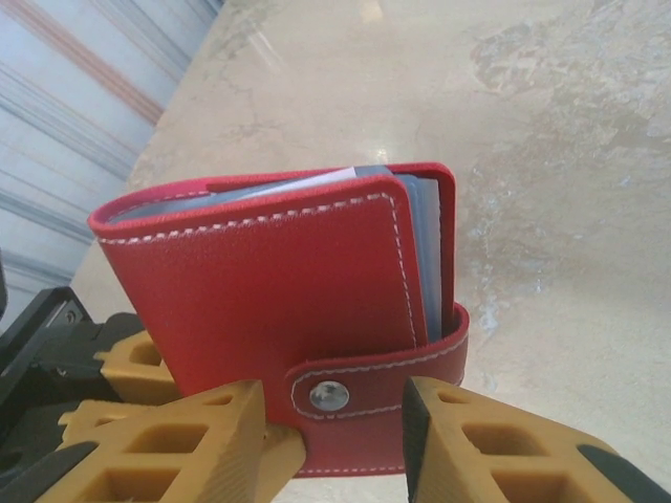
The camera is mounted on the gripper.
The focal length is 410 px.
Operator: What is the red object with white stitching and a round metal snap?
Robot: It is a card holder or small wallet with a strap that snaps shut.
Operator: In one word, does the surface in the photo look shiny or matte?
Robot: Shiny
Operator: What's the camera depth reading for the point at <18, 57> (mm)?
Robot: 524
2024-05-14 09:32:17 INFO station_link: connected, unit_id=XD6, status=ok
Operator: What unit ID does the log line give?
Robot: The unit ID in the log line is XD6.
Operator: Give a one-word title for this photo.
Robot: Gripper
